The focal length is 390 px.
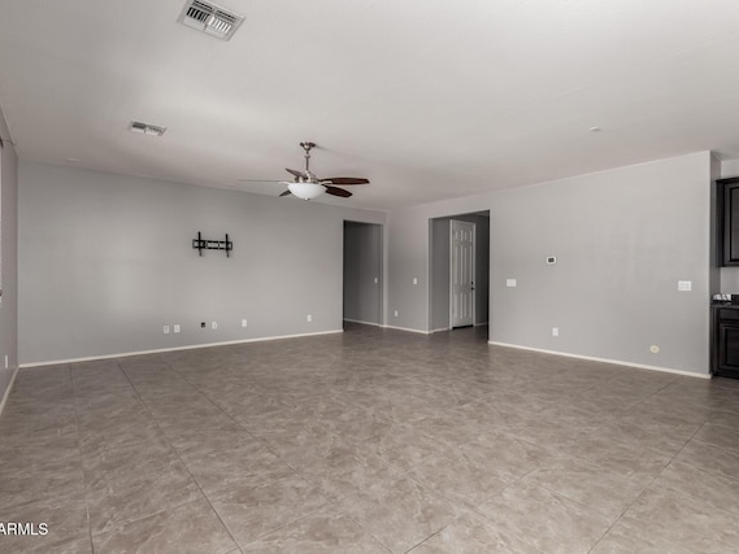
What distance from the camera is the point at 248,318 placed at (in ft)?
23.7

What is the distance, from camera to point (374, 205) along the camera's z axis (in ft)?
27.7

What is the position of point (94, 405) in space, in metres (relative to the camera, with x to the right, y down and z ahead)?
(-2.63, 1.23, 3.78)

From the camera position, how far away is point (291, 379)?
185 inches

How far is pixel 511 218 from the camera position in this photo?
22.2 ft

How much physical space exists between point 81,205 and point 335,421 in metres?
4.98

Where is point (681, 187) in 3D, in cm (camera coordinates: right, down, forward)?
(391, -112, 493)

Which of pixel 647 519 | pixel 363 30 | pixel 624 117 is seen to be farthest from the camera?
pixel 624 117

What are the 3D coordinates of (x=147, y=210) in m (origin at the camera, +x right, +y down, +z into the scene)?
(-3.46, -1.03, 6.17)

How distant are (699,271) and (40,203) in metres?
8.54

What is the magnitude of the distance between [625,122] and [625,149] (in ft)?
3.27

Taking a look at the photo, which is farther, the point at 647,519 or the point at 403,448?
the point at 403,448

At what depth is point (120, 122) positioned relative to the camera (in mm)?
3909

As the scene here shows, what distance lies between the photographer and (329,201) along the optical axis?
7.92m

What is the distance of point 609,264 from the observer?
5.58 m

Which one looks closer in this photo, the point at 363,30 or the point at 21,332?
the point at 363,30

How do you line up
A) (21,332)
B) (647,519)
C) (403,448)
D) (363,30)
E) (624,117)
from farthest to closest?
(21,332) > (624,117) > (403,448) > (363,30) > (647,519)

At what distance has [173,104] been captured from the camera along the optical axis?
11.5ft

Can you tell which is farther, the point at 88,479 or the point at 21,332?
the point at 21,332

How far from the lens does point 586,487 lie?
7.66ft

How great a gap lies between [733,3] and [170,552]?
4013mm

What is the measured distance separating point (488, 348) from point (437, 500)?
476 centimetres

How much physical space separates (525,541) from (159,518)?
1.83m
